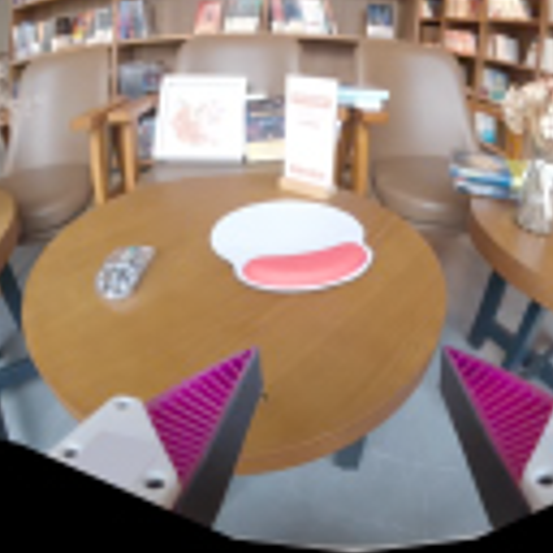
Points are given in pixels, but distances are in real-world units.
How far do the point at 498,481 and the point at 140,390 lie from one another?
0.33m

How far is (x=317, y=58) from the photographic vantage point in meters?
2.10

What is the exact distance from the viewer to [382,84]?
46.11 inches

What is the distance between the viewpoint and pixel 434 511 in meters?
0.66

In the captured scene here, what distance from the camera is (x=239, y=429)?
0.13 meters

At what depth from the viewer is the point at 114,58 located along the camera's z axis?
1788 millimetres

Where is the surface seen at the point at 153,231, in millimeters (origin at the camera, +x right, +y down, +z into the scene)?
(-201, -65, 587)

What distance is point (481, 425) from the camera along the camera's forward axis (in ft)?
0.31

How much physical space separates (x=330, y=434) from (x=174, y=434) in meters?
0.23

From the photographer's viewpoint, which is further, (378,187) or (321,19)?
(321,19)

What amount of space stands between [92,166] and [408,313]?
962 millimetres

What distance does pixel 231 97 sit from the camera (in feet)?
3.72

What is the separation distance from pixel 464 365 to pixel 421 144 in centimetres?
131.6

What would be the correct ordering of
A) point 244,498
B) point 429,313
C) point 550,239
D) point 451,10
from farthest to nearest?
point 451,10 → point 244,498 → point 550,239 → point 429,313

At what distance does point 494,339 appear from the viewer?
97.6 centimetres

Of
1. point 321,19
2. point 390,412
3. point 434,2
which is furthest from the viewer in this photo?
point 434,2

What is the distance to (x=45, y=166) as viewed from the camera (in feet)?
3.81

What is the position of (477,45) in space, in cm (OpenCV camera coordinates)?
(182.3, -214.3, 268.5)

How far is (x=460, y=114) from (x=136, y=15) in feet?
6.02

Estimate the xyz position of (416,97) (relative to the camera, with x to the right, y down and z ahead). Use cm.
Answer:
(49.9, -65.0, 119.9)

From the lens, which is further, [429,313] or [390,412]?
[429,313]

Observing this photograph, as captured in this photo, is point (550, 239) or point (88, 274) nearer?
point (88, 274)

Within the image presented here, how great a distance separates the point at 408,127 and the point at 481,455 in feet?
4.42
